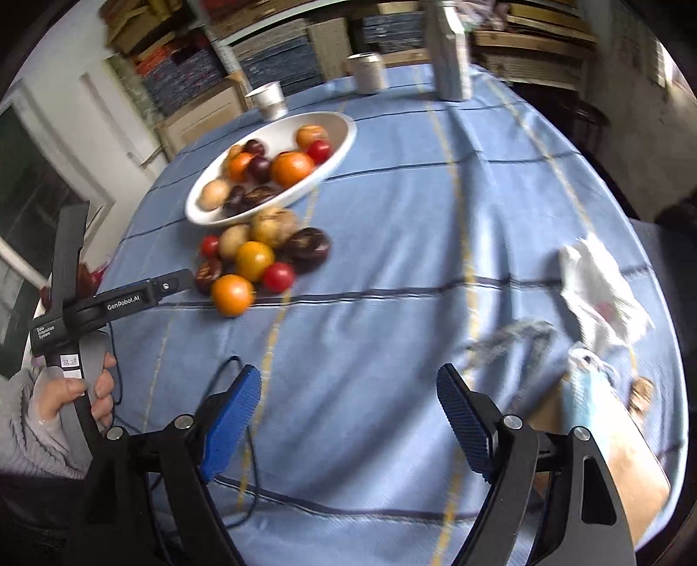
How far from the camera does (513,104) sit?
0.947 ft

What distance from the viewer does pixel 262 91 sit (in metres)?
0.419

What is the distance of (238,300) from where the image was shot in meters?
0.216

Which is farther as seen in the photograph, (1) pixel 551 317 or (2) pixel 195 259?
(2) pixel 195 259

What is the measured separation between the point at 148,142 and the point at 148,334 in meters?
1.611

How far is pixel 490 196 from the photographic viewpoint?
0.211 meters

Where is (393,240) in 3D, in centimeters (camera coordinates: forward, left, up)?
(23.0, -3.8, 4.9)

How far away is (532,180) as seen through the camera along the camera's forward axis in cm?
21.9

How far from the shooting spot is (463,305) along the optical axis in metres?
0.177

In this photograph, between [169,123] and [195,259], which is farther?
[169,123]

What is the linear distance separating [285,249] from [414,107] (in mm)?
340

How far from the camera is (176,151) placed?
1.197 metres

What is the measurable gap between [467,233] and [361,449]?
184 millimetres

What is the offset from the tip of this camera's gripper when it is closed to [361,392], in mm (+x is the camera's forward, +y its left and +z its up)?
(45, -7, -28)

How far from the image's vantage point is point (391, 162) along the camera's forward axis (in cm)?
28.8

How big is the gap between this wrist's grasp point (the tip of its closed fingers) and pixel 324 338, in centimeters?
7.7

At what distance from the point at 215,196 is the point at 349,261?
0.736 ft

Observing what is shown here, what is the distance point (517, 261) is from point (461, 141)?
0.610 ft

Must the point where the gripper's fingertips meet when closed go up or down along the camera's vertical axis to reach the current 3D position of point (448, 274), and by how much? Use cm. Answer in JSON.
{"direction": "up", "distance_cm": 5.4}

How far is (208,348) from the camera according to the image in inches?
9.07

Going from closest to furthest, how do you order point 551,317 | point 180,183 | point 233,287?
point 551,317 < point 233,287 < point 180,183

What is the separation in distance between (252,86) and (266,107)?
983 mm

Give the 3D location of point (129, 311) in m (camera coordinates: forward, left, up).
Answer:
(0.148, 0.164, -0.010)

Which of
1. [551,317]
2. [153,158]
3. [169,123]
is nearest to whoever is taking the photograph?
[551,317]

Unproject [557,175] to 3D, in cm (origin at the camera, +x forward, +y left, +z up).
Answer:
(21.0, -23.1, 13.6)

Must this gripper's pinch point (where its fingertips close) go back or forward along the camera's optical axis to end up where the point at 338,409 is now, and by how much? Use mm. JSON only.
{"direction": "forward", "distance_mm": 43}

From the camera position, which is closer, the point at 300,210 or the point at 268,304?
the point at 268,304
